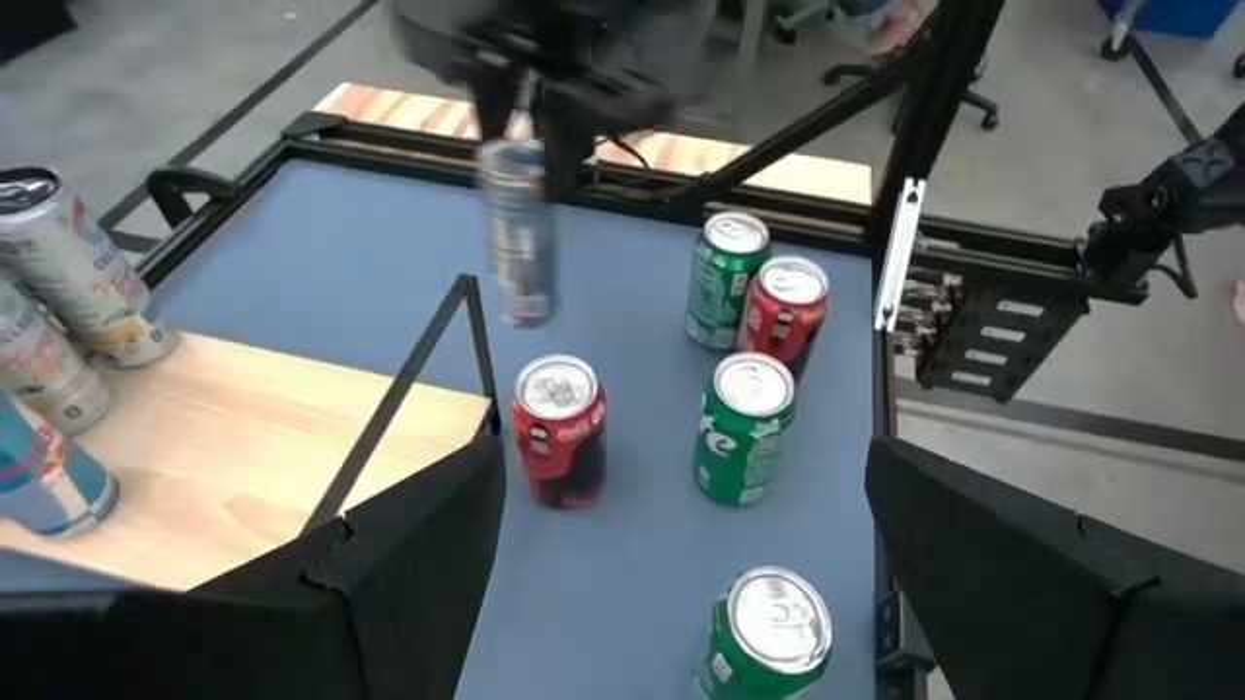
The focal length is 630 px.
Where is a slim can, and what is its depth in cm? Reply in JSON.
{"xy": [59, 251], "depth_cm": 42.2}
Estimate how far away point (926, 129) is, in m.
0.59
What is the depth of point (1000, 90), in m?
2.75
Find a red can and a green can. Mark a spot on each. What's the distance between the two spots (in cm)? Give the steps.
Red can: pixel (559, 395), depth ≈ 42.0 cm
Green can: pixel (771, 634), depth ≈ 32.7 cm
Gap in the image plane ≈ 16.9 cm
Depth gap = 42.0 − 32.7 = 9.3 cm
Straight-line distance = √(gap in the image plane² + depth gap²) = √(16.9² + 9.3²) = 19.3 cm
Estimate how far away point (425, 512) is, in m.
0.07
